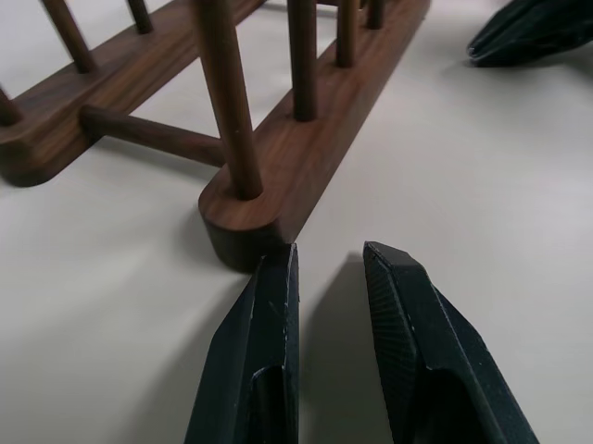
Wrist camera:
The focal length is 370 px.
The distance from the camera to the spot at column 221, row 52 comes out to 6.4 cm.
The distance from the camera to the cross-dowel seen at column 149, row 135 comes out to 12.5 cm.
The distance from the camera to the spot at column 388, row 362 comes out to 7.4 cm.
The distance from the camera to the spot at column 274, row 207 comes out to 8.8 cm.
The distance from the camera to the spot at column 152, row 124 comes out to 12.7 cm.
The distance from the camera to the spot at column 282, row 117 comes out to 11.2 cm.
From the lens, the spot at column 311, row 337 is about 9.0 cm away.
